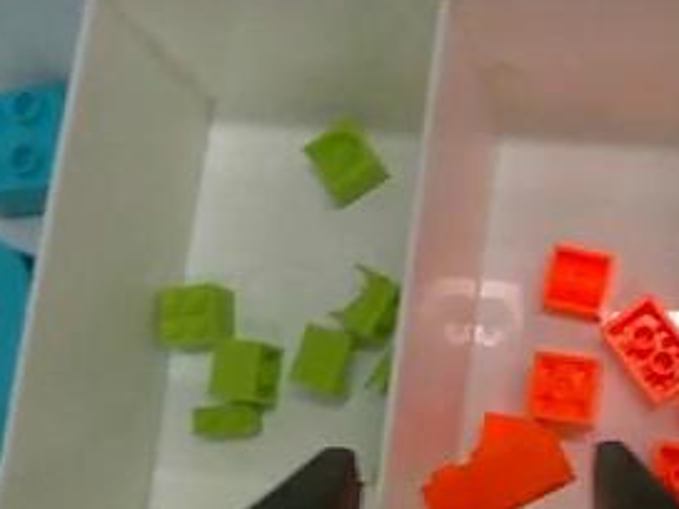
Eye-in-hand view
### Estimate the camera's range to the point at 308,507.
11.6 centimeters

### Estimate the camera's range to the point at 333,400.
26.9 centimeters

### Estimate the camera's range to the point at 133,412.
27.0 centimeters

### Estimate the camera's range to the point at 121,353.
26.2 centimeters

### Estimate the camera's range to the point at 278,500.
12.0 centimeters

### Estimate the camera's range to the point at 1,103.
30.8 centimeters

